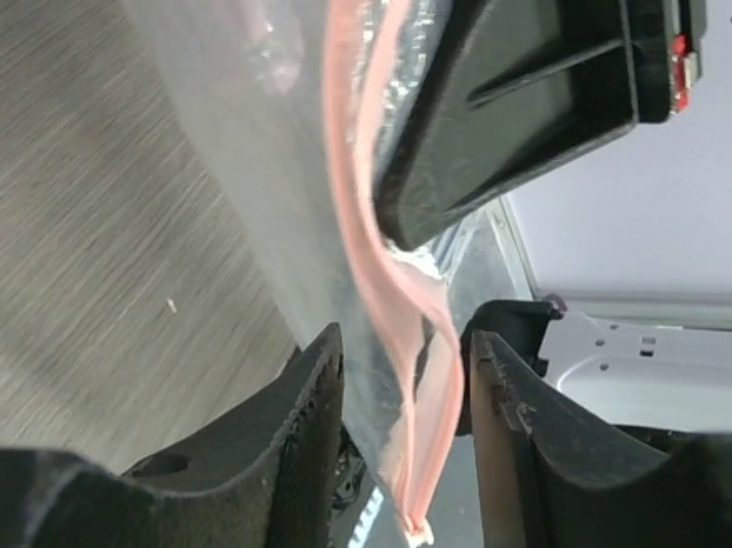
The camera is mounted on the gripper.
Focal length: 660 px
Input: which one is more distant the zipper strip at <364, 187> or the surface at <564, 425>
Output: zipper strip at <364, 187>
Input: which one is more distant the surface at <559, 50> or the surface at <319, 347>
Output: surface at <559, 50>
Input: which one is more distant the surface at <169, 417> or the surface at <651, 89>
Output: surface at <169, 417>
